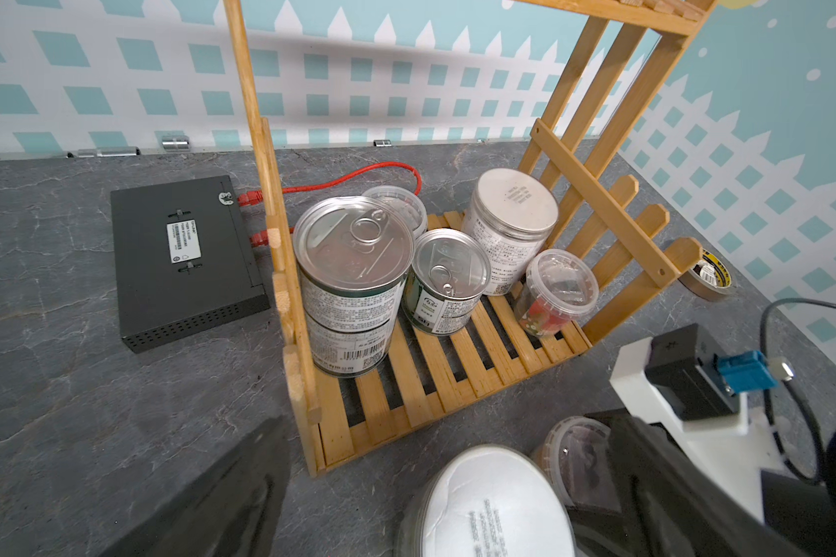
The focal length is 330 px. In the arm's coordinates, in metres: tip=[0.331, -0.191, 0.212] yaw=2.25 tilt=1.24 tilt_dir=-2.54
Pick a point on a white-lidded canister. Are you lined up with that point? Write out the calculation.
White-lidded canister: pixel (513, 205)
Going straight down, the gripper lands at: (380, 526)
Error right in the picture ~ 0.081 m
Error up in the picture ~ 0.210 m
Picture right, in the arm's axes = (cos(yaw), sin(yaw)) = (cos(2.25), sin(2.25)) = (-0.628, 0.778)
Picture up, in the arm's axes = (-sin(yaw), cos(yaw)) = (-0.778, -0.628)
Move = error right * picture right + error up * picture up = 0.081 * (-0.628, 0.778) + 0.210 * (-0.778, -0.628) = (-0.214, -0.069) m
New position = tip + move = (0.331, -0.191) + (-0.214, -0.069) = (0.117, -0.260) m
Length of the move = sqrt((-0.214)**2 + (-0.069)**2) = 0.225 m
Lined up (within 0.02 m)? 0.225 >= 0.02, so no
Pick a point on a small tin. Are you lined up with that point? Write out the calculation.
Small tin: pixel (450, 266)
Going straight down, the gripper lands at: (380, 526)
Error right in the picture ~ 0.031 m
Error up in the picture ~ 0.165 m
Picture right, in the arm's axes = (cos(yaw), sin(yaw)) = (cos(2.25), sin(2.25)) = (-0.628, 0.778)
Picture up, in the arm's axes = (-sin(yaw), cos(yaw)) = (-0.778, -0.628)
Move = error right * picture right + error up * picture up = 0.031 * (-0.628, 0.778) + 0.165 * (-0.778, -0.628) = (-0.148, -0.080) m
New position = tip + move = (0.331, -0.191) + (-0.148, -0.080) = (0.183, -0.271) m
Length of the move = sqrt((-0.148)**2 + (-0.080)**2) = 0.168 m
Lined up (within 0.02 m)? 0.168 >= 0.02, so no
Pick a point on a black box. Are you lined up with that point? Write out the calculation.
Black box: pixel (182, 257)
Going straight down, the gripper lands at: (380, 526)
Error right in the picture ~ -0.201 m
Error up in the picture ~ 0.169 m
Picture right, in the arm's axes = (cos(yaw), sin(yaw)) = (cos(2.25), sin(2.25)) = (-0.628, 0.778)
Picture up, in the arm's axes = (-sin(yaw), cos(yaw)) = (-0.778, -0.628)
Move = error right * picture right + error up * picture up = -0.201 * (-0.628, 0.778) + 0.169 * (-0.778, -0.628) = (-0.005, -0.263) m
New position = tip + move = (0.331, -0.191) + (-0.005, -0.263) = (0.326, -0.454) m
Length of the move = sqrt((-0.005)**2 + (-0.263)**2) = 0.263 m
Lined up (within 0.02 m)? 0.263 >= 0.02, so no
